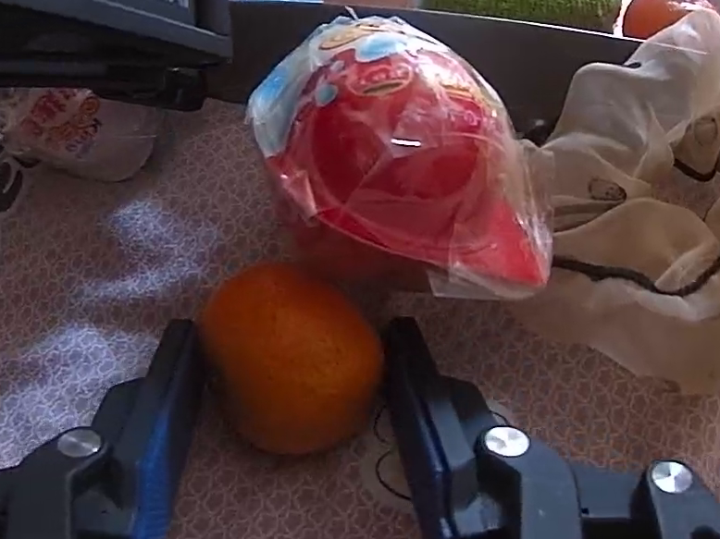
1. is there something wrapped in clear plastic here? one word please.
yes
2. Ignore everything else; how wide is the orange at [291, 373]? Report lengths in centimetres. Roughly is fine.
3
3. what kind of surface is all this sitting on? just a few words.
a pinkish patterned cloth
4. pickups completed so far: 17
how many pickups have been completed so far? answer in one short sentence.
17 pickups have been completed so far.
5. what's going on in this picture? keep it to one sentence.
a black gripper has its two fingers around an orange on a patterned cloth, with a red item in clear plastic wrap behind it and some sheer cream fabric on the right.
